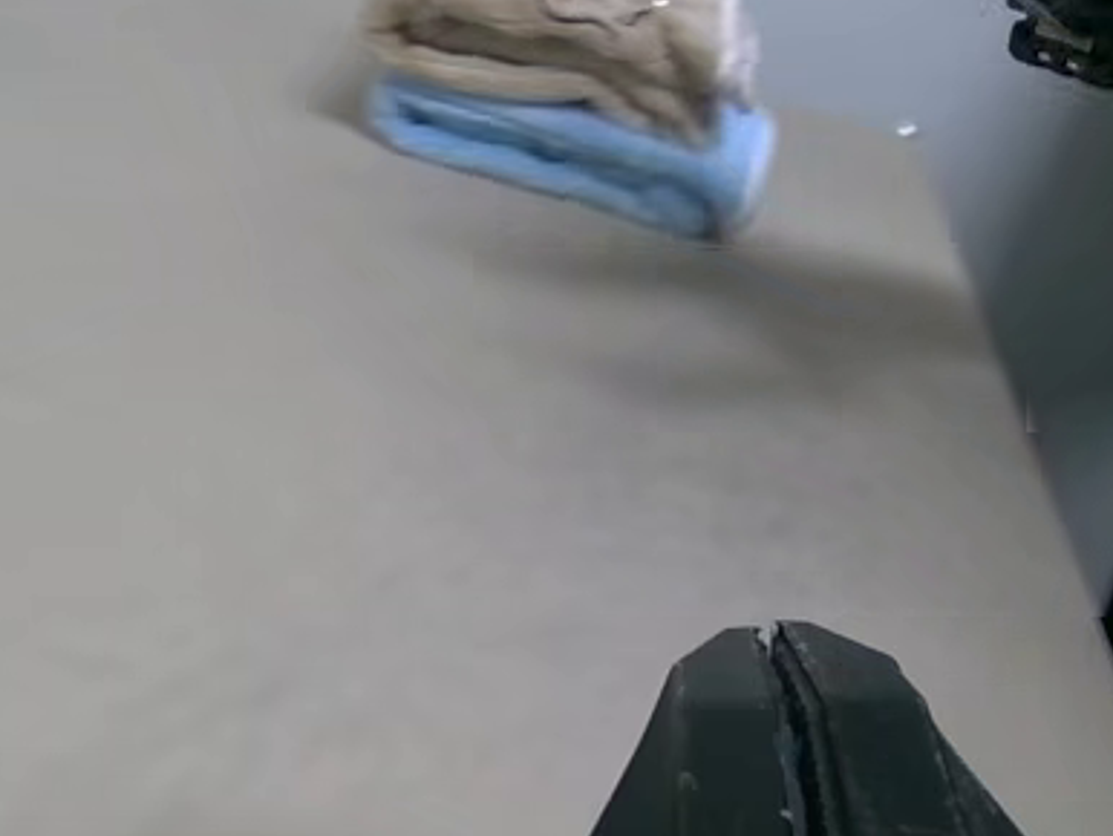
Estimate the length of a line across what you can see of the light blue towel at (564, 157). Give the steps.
Actual size ≈ 15.9 cm
Opposite edges: (389, 143), (765, 175)
Apparent size = √((765 − 389)² + (175 − 143)²) = 377 px
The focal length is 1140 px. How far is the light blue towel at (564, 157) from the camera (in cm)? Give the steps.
Distance = focal length × actual size ÷ apparent size = 1140 × 15.9 ÷ 377 = 48.1 cm
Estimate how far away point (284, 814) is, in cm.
20.0
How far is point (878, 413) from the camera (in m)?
0.39
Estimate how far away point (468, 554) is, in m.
0.27
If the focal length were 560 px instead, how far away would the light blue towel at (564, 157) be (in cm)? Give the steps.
Distance = focal length × actual size ÷ apparent size = 560 × 15.9 ÷ 377 = 23.6 cm
